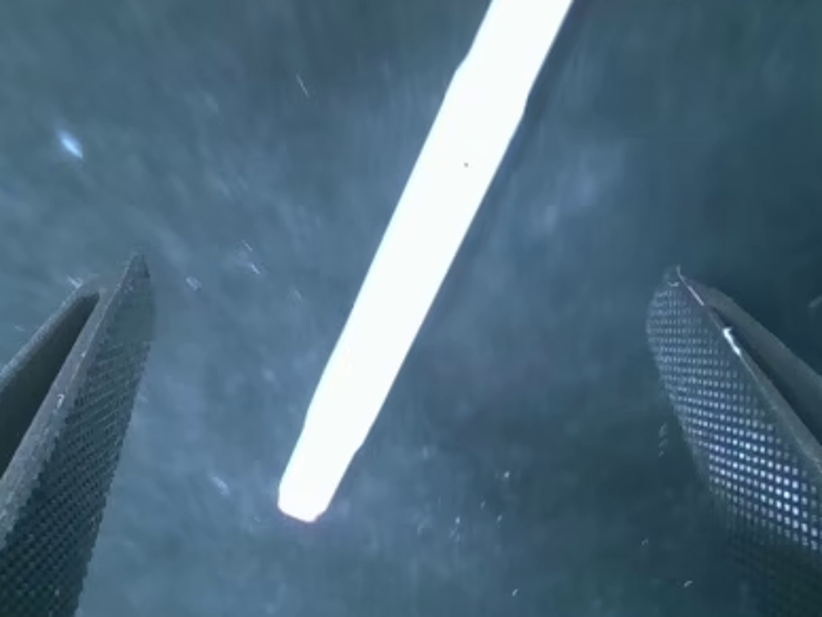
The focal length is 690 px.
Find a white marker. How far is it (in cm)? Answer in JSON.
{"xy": [477, 117], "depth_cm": 14.6}
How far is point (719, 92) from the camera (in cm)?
14.6
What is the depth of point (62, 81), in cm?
16.5
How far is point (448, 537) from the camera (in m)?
0.20
